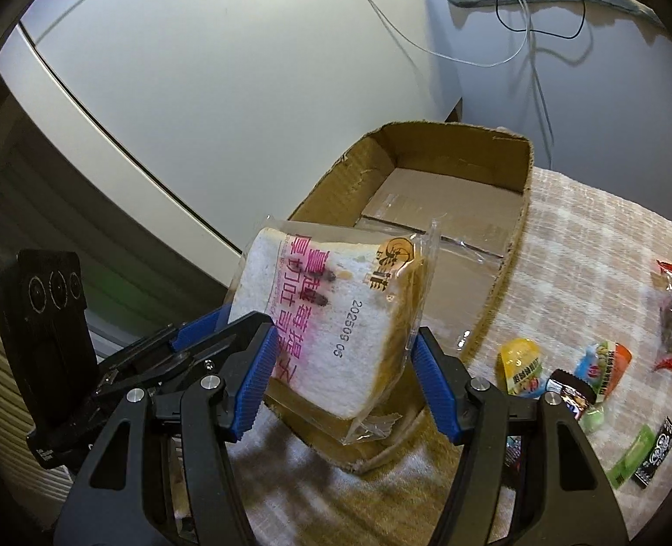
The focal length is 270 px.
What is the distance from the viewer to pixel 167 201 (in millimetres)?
212

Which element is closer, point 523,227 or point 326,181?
point 523,227

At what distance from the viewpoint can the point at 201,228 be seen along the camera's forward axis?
248 mm

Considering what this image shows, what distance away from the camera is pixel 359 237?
0.12 metres

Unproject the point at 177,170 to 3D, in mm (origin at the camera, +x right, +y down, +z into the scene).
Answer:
(-152, -96, 211)

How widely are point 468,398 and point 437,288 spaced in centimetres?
13.9

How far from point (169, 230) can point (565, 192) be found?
381 millimetres

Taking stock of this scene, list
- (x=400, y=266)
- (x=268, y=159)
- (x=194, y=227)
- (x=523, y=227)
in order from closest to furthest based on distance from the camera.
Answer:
(x=400, y=266), (x=523, y=227), (x=194, y=227), (x=268, y=159)

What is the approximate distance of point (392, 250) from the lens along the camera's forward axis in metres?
0.11

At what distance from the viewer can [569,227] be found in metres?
0.16

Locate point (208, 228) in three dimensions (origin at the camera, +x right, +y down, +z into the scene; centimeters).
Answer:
(-13.5, -4.5, 25.8)

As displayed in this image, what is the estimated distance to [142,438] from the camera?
0.156 ft

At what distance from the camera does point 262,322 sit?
0.13 m

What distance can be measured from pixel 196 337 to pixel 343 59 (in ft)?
1.20

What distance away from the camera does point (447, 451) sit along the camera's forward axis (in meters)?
0.14

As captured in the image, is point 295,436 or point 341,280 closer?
point 341,280

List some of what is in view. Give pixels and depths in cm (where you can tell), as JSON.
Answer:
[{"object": "toast package", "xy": [335, 318], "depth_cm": 11.4}, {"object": "box", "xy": [528, 170]}, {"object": "blue-orange pack", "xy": [601, 370]}, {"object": "yellow pack", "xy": [520, 370], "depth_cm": 12.9}, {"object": "checked tablecloth", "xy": [579, 248]}]

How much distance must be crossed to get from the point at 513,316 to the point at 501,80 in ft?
1.91
